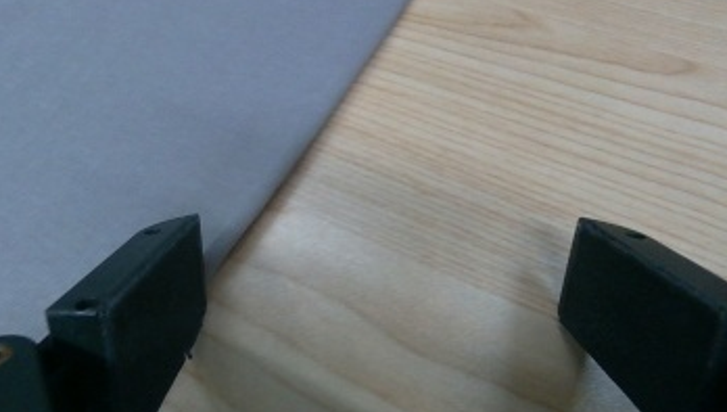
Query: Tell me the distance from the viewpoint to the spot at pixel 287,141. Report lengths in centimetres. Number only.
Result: 12.3
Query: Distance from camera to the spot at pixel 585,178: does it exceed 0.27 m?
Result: no
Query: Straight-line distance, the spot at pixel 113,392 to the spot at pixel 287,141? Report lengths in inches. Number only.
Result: 3.1
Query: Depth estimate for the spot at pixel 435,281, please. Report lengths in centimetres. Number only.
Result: 10.5
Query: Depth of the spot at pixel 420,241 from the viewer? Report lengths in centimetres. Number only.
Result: 11.0
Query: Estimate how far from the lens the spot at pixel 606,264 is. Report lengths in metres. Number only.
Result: 0.078
